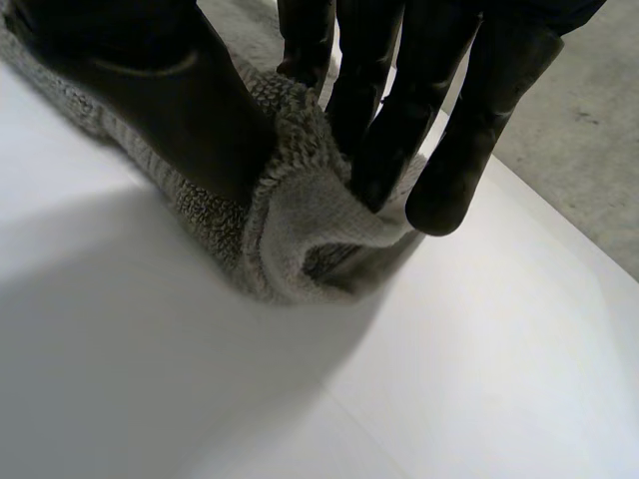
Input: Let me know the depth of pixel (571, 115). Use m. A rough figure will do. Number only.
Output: 0.51
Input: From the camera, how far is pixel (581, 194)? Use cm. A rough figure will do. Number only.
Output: 54
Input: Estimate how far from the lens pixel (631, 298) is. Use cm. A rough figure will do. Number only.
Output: 48
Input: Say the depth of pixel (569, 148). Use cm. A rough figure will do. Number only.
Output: 53
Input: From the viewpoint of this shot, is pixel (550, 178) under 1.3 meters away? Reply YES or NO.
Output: YES
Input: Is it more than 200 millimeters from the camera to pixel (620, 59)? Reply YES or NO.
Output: YES
